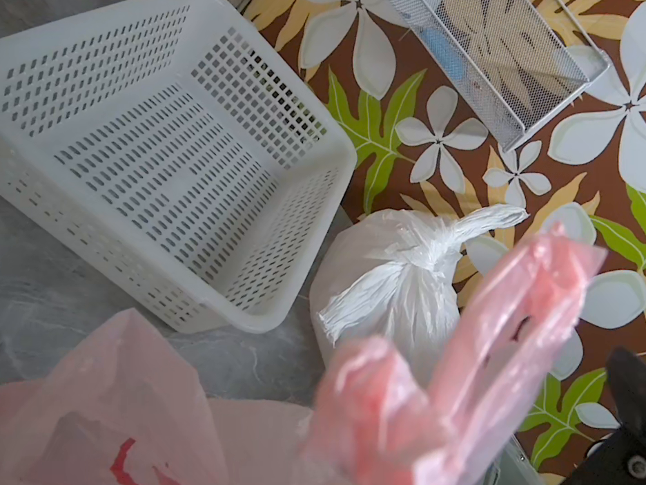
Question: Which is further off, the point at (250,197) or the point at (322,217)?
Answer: The point at (250,197) is farther.

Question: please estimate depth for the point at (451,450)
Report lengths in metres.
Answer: Its depth is about 0.079 metres.

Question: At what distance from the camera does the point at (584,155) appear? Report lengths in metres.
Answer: About 0.578 metres.

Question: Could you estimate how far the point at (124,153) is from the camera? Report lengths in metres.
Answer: Looks like 0.511 metres.

